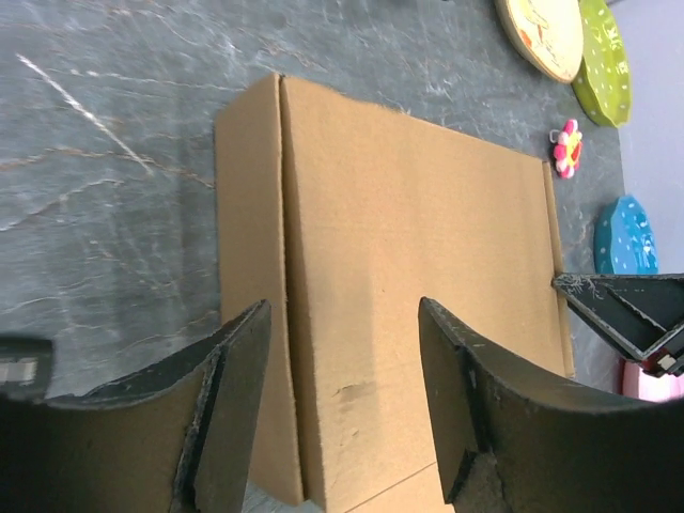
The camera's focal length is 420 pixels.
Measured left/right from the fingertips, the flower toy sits 0.253 m right.
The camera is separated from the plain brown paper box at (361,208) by 0.193 m.
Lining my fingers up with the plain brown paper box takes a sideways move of 0.008 m right.
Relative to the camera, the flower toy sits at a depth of 0.477 m.
